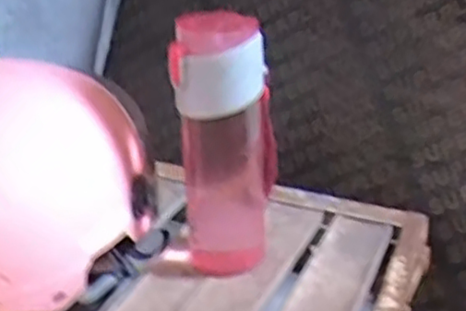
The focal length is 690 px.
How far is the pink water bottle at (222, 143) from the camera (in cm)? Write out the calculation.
Edge pixels: (211, 12), (241, 273)
Real size ≈ 22.6 cm
Size in pixels = √((241 - 211)² + (273 - 12)²) = 263 px
Depth = focal length · real size / size in pixels = 690 · 22.6 / 263 = 59.3 cm
